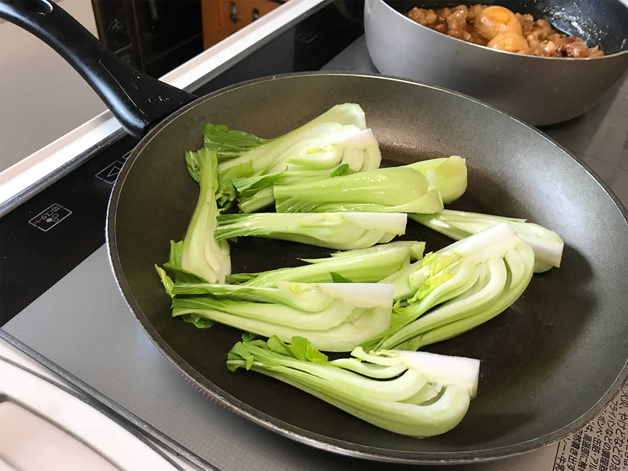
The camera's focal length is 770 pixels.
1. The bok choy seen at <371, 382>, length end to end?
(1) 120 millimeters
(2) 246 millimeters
1
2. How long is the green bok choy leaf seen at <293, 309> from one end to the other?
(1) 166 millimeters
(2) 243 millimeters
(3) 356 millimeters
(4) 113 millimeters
4
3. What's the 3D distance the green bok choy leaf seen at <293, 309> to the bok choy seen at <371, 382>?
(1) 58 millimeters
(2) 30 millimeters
1
